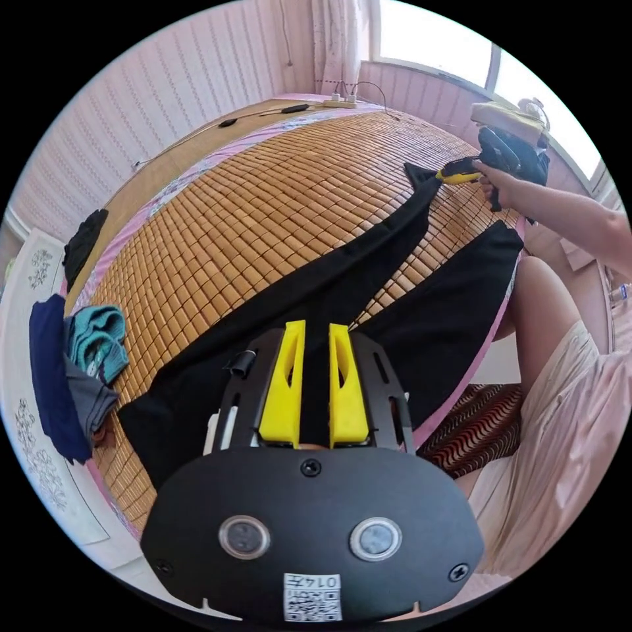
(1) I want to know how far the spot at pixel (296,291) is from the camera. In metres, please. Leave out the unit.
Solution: 0.384
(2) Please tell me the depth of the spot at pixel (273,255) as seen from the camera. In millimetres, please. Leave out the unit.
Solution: 432
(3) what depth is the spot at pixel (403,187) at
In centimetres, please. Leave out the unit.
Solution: 48.3
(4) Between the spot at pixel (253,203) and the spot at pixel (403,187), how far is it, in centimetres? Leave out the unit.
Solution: 49.4
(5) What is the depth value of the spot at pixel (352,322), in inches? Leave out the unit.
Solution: 14.5
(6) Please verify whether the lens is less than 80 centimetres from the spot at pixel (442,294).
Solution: Yes
